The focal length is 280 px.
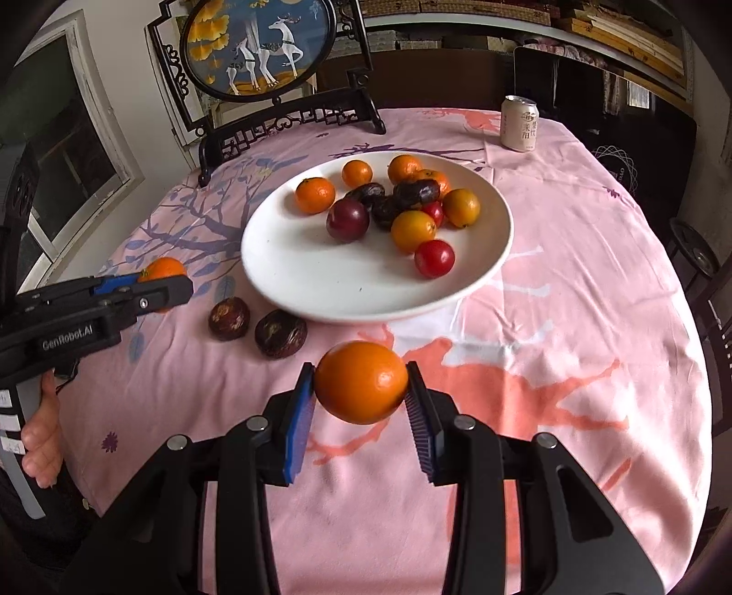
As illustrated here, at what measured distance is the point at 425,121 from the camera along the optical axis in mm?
484

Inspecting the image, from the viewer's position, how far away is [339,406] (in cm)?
10.2

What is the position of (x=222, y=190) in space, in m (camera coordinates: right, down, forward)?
(-0.247, -0.191, 0.428)

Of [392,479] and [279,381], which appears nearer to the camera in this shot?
[392,479]

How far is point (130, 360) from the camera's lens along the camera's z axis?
0.225 meters

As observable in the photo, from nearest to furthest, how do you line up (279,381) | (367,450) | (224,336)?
(367,450), (279,381), (224,336)

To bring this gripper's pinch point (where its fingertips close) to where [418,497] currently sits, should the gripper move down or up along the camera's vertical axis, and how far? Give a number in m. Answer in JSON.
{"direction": "down", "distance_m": 0.079}

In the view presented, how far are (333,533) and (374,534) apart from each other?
2.5 centimetres

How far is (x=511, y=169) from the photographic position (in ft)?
1.008

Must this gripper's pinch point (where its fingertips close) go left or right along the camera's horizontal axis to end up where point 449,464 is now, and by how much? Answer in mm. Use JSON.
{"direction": "right", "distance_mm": 22}

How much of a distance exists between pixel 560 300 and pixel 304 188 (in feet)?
0.885

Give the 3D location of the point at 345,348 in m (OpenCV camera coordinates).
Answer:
(-0.007, 0.020, 0.110)

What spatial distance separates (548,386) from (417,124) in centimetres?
51.6

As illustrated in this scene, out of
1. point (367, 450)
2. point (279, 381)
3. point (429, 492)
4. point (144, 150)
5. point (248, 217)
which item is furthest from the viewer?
point (144, 150)

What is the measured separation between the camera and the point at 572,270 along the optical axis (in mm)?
204

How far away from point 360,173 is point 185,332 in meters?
0.256

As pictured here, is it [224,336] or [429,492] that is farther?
[224,336]

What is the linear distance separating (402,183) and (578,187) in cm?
26.3

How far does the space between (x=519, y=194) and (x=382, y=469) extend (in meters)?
0.317

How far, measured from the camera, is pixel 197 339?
0.229m

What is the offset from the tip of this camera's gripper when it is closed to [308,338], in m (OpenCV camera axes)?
(-0.042, -0.006, 0.083)

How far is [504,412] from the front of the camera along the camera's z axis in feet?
0.494

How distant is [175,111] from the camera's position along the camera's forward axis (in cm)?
96.8

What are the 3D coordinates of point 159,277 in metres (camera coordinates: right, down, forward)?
(-0.123, -0.013, 0.139)

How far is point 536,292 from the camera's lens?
19.9cm

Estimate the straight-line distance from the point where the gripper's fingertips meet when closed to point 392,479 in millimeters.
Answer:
73

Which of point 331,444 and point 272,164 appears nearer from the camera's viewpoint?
point 331,444
